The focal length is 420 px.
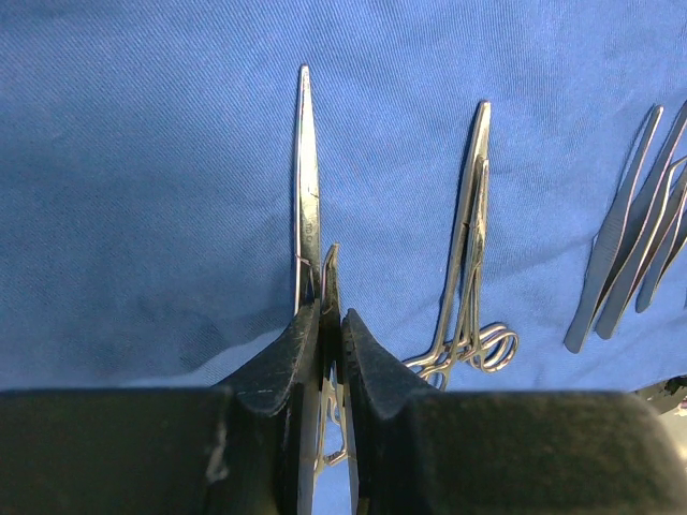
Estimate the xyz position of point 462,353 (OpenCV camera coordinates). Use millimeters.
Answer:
(60, 44, 200)

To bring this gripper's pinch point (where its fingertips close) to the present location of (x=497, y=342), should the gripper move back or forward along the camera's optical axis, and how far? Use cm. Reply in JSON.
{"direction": "forward", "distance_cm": 6.7}

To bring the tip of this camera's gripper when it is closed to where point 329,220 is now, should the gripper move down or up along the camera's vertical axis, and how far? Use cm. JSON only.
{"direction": "up", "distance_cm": 3.1}

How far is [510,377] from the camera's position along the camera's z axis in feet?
0.780

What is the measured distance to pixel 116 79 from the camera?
0.290 feet

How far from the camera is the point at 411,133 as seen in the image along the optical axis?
12.6 cm

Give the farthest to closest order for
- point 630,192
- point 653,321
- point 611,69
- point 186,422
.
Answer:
1. point 653,321
2. point 630,192
3. point 611,69
4. point 186,422

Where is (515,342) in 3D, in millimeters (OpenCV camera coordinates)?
(92, 42, 214)

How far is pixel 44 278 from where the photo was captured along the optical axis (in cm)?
10.6

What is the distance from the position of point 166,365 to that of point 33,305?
0.144ft

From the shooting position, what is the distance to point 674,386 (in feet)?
1.281

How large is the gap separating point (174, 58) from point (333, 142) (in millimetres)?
45

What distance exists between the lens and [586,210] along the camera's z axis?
7.00 inches

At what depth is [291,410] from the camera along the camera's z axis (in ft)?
0.208

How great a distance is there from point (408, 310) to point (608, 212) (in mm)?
102

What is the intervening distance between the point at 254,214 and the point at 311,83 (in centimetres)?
3.8

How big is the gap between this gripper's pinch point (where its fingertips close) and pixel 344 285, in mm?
11

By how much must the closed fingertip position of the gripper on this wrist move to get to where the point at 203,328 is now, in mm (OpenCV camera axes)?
(-41, 3, -14)

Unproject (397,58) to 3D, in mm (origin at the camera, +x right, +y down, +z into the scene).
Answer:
(16, -53, 110)

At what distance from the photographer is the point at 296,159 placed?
114 mm

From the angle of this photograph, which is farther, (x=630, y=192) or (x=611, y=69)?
(x=630, y=192)

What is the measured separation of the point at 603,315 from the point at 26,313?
0.868 feet

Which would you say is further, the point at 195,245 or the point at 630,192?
the point at 630,192

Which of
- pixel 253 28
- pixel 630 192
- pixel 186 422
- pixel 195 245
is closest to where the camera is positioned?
pixel 186 422

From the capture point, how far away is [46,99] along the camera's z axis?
8.6 centimetres

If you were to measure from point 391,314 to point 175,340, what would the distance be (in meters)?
0.081

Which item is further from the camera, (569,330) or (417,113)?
(569,330)
